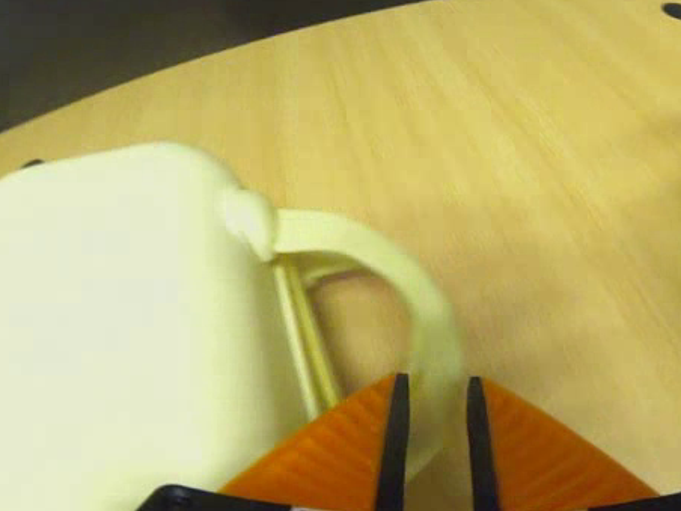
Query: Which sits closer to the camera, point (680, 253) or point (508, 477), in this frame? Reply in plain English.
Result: Should be point (508, 477).
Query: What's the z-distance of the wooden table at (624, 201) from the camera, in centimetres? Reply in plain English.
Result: Somewhere near 32.2 cm.
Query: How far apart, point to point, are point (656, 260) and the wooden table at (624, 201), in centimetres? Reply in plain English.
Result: Roughly 6.2 cm in a straight line.
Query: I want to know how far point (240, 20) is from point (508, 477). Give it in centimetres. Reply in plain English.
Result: Approximately 59.5 cm.
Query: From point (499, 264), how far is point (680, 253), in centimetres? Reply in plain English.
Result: Approximately 13.7 cm.
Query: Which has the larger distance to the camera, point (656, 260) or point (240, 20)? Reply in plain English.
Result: My answer is point (240, 20).
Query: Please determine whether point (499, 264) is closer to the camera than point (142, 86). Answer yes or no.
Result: yes
